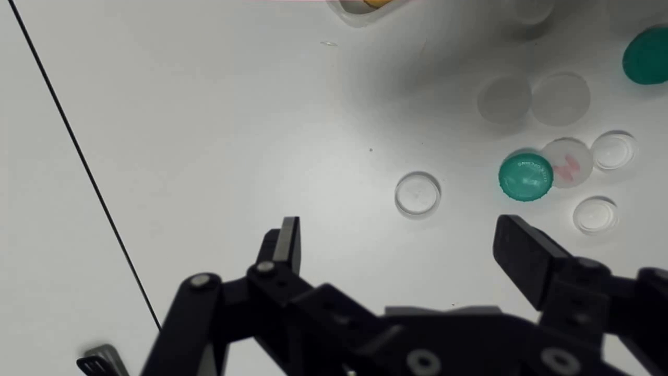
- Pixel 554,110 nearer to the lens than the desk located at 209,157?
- Yes
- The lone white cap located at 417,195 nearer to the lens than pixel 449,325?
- No
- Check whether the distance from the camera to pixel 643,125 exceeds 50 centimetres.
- No
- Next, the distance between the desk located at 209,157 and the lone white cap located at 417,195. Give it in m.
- I'd say 0.205 metres.
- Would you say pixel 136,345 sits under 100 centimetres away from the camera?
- Yes
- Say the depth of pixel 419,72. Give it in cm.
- Roughly 30.1 centimetres from the viewpoint.
